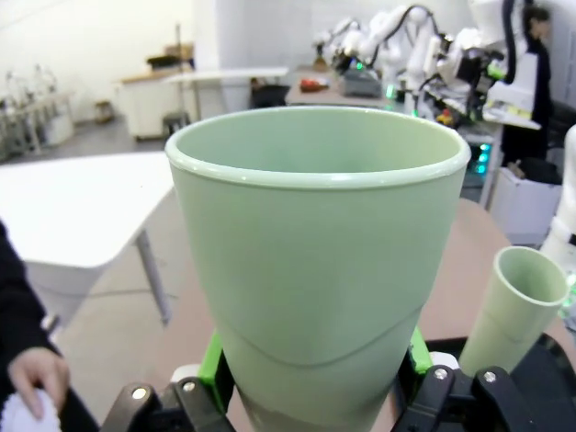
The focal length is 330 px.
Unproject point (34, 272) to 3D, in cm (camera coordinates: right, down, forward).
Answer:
(-166.8, 36.2, 174.4)

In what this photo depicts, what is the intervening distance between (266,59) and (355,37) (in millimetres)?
2736

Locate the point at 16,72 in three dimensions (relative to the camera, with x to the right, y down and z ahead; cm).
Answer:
(-450.6, -242.3, 388.5)

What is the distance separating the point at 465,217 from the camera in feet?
2.124

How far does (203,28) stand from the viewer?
2979 mm

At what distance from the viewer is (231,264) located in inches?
2.65

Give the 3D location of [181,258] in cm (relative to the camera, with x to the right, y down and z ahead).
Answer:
(-63.5, 25.3, 193.0)

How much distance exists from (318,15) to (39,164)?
4000mm

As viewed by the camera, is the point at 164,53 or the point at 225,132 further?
the point at 164,53

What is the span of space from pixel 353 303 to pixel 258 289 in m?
0.020

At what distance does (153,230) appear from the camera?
7.226ft

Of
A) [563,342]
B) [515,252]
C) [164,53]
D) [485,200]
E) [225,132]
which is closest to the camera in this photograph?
[225,132]

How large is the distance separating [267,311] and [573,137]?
77.8cm

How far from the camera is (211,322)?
428 millimetres

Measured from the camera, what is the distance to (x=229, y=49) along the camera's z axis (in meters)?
3.403

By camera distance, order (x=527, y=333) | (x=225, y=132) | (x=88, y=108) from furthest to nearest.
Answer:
(x=88, y=108), (x=527, y=333), (x=225, y=132)

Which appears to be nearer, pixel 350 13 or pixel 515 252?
pixel 515 252

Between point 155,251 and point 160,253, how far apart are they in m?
0.040

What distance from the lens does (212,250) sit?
0.069m

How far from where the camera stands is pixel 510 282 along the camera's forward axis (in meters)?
0.299

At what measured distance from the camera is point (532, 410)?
0.889 ft

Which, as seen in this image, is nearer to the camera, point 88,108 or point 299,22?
point 299,22

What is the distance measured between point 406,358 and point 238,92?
3.741m
